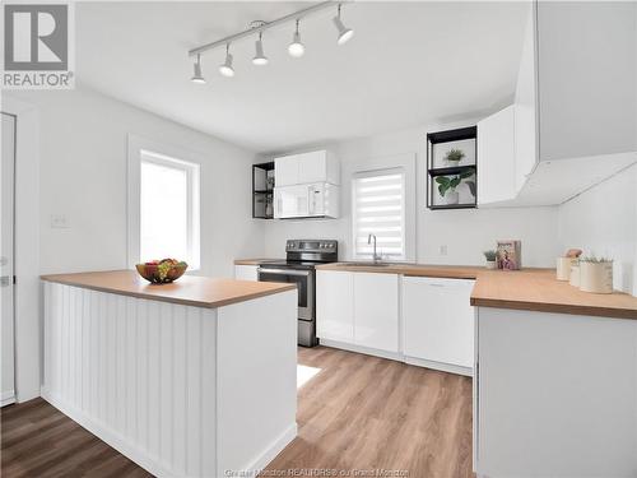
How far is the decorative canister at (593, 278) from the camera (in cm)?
136.7
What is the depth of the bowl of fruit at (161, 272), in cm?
186.6
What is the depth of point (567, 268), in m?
1.925
